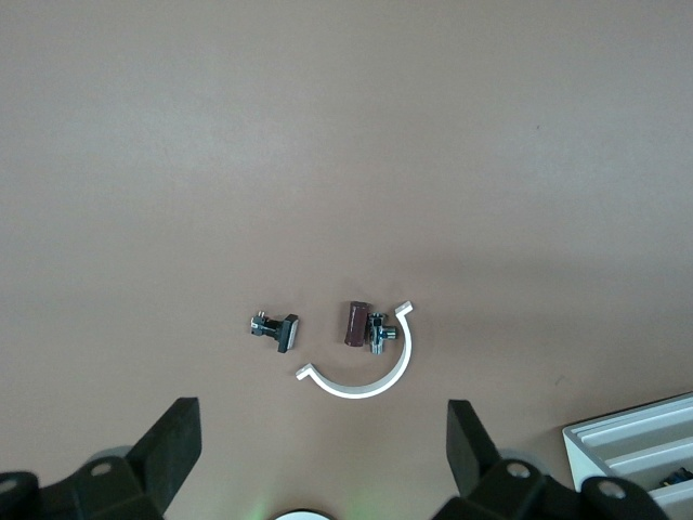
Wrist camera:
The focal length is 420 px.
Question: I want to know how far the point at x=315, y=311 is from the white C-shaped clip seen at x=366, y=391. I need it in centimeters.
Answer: 14.2 cm

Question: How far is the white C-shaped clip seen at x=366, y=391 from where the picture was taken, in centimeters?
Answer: 62.7 cm

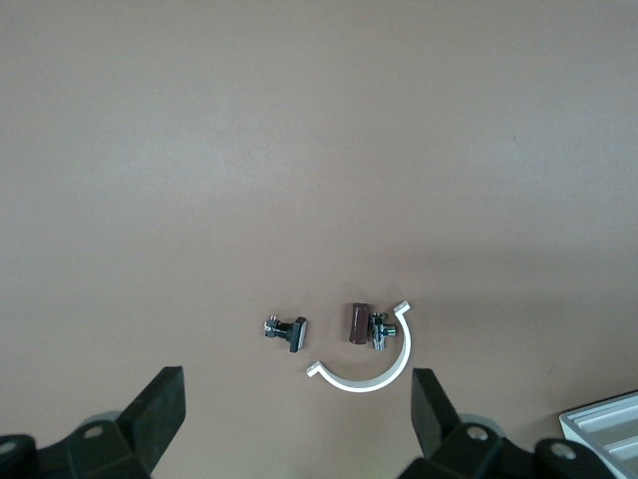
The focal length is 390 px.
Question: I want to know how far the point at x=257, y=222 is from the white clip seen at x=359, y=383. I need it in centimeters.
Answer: 31.3 cm

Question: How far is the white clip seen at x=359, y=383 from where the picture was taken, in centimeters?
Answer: 63.7 cm

